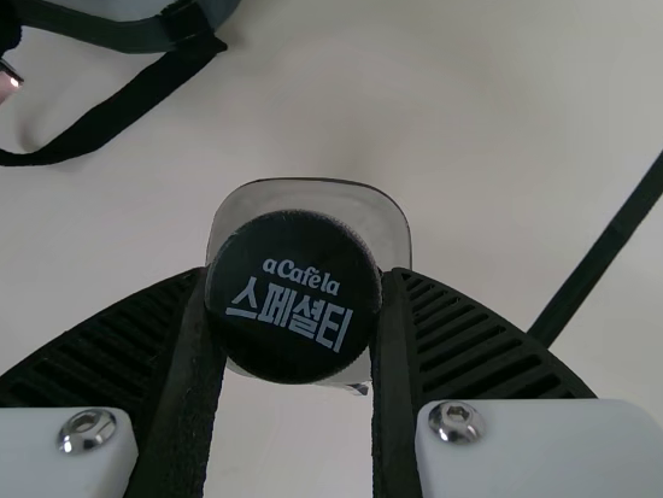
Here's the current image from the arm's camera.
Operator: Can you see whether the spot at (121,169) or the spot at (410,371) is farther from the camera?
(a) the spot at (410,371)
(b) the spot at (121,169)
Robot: b
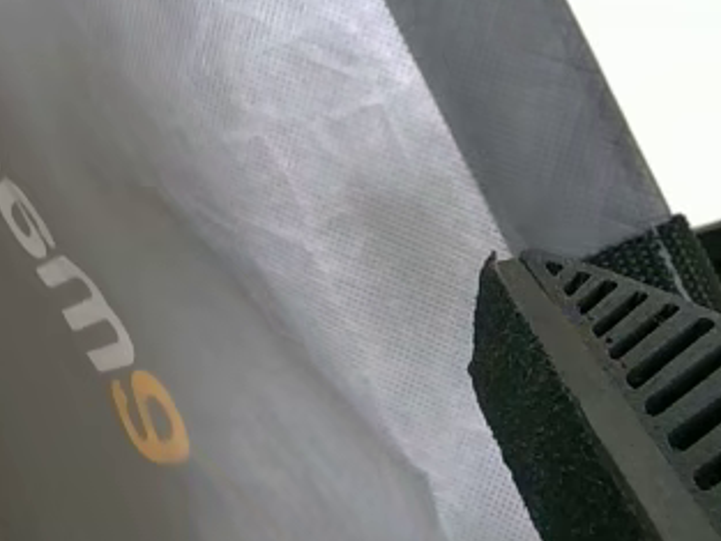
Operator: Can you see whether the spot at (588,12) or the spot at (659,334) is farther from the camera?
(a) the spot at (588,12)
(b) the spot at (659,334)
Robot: a
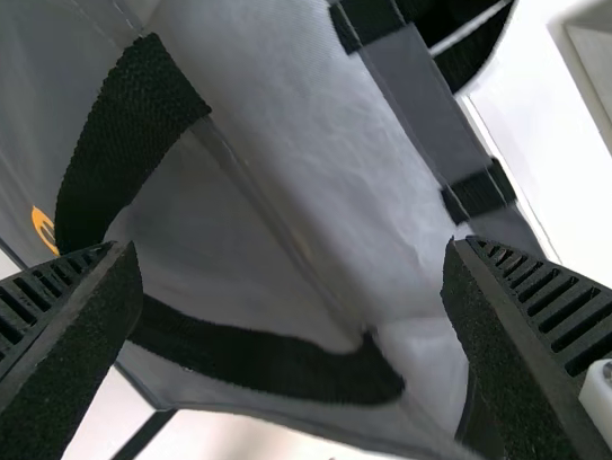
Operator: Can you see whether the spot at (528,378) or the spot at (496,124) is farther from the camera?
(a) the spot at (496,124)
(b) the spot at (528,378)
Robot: a
